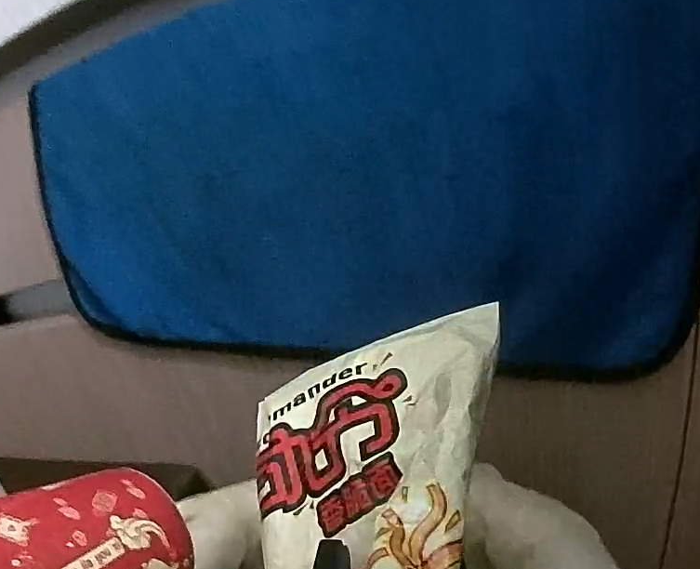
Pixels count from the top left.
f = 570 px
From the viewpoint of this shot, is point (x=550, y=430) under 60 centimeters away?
Yes.
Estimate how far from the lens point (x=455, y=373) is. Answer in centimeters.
Roughly 12 centimeters.
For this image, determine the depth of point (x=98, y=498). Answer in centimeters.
Roughly 15 centimeters.
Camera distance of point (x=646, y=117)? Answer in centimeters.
Roughly 22 centimeters.
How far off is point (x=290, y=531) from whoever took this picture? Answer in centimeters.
Roughly 13 centimeters.
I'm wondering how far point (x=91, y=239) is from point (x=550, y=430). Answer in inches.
Roughly 11 inches.
